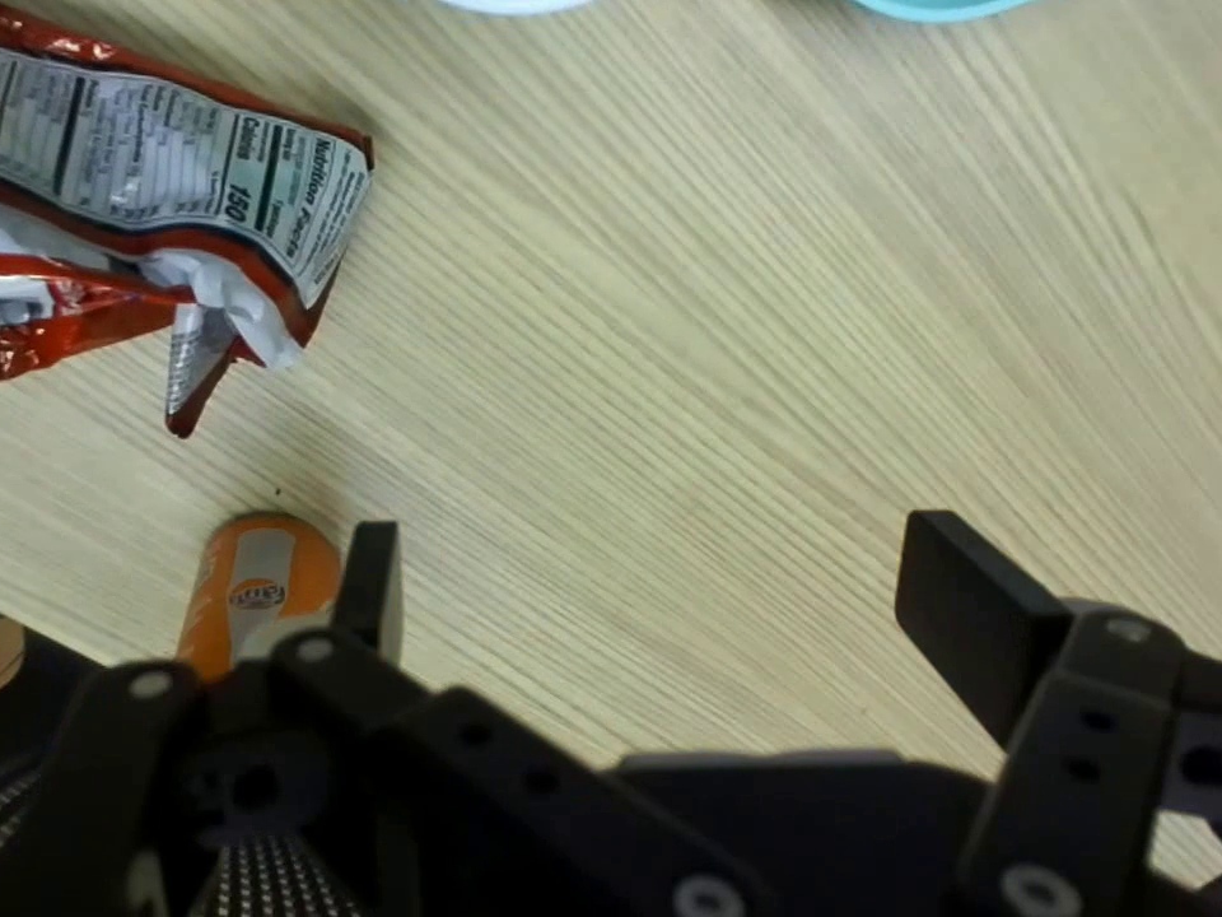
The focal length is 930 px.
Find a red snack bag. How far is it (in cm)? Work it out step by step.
Position in the image: (120, 205)
Edges: (21, 372), (135, 53)
Size in pixels = sqrt((135 - 21)**2 + (372 - 53)**2) = 339 px
Physical size ~ 9.8 cm
Distance from the camera = focal length * physical size / size in pixels = 930 * 9.8 / 339 = 26.9 cm
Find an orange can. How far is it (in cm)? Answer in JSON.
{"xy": [267, 581], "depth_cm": 32.8}
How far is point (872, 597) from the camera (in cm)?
42.4
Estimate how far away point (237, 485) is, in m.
0.364
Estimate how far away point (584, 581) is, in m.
0.403
